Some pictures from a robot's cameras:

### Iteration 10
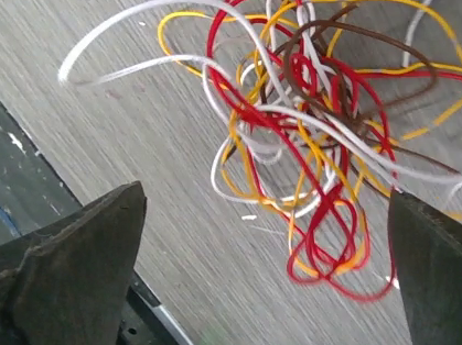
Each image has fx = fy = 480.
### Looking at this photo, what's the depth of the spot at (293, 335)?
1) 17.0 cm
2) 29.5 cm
2

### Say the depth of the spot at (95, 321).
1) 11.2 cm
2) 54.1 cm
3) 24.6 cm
1

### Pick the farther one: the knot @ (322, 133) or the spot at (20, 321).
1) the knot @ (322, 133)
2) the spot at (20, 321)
1

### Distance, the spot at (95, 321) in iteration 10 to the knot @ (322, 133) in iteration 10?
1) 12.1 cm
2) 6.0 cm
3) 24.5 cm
1

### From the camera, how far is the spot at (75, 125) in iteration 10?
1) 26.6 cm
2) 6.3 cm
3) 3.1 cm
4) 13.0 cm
1


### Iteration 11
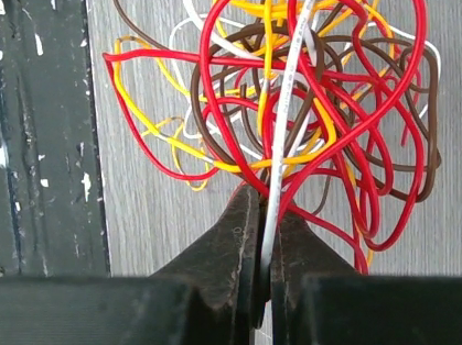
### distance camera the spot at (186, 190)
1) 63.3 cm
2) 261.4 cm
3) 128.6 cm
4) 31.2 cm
4

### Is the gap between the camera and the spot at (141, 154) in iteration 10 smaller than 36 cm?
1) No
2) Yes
2

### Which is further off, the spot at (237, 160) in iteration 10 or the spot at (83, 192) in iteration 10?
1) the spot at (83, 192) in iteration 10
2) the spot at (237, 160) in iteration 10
1

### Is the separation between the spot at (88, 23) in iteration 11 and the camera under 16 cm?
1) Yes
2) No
2

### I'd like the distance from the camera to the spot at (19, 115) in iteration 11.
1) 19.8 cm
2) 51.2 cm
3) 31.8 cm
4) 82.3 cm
3

